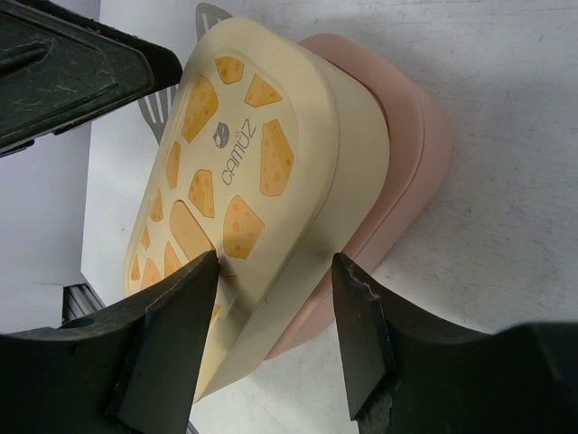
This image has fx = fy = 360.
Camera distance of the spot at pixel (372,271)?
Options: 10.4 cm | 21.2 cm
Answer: 21.2 cm
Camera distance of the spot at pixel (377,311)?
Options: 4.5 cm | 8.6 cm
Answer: 8.6 cm
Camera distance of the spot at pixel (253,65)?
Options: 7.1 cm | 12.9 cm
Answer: 12.9 cm
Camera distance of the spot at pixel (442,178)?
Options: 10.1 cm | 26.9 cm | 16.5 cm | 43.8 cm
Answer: 16.5 cm
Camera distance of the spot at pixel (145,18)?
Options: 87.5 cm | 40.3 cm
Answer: 40.3 cm
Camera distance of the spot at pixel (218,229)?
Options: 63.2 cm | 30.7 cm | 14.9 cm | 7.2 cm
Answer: 14.9 cm
